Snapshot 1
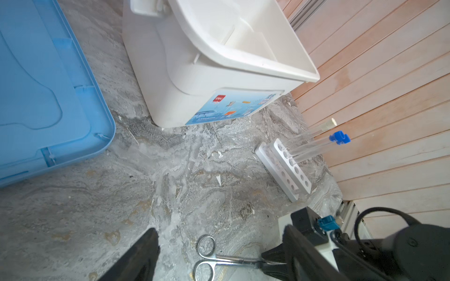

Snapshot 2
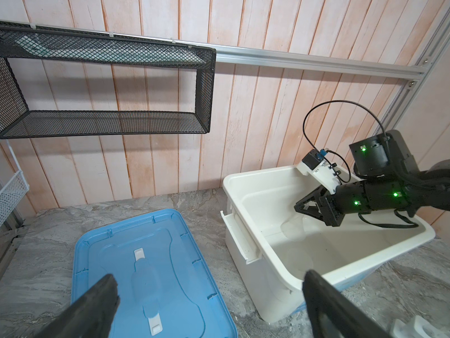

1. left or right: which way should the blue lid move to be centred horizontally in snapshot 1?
right
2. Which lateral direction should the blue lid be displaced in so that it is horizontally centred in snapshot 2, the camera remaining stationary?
right
